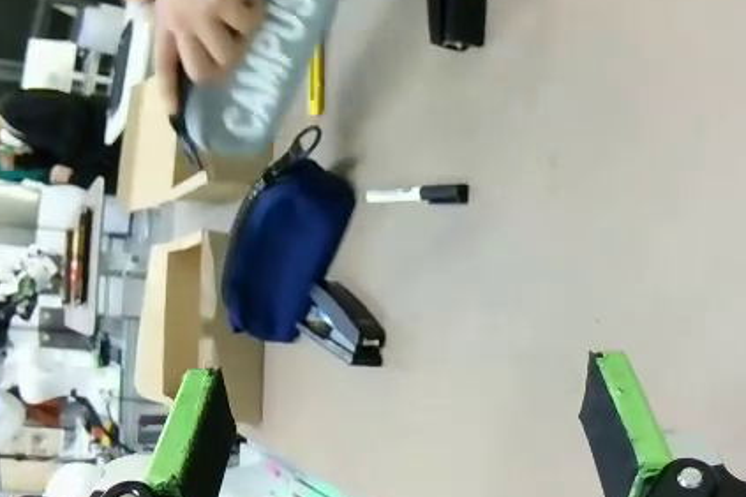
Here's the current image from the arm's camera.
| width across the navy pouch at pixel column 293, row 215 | 10.6 cm |
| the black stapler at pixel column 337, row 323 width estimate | 5.1 cm |
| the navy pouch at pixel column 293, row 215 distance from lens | 61.9 cm |
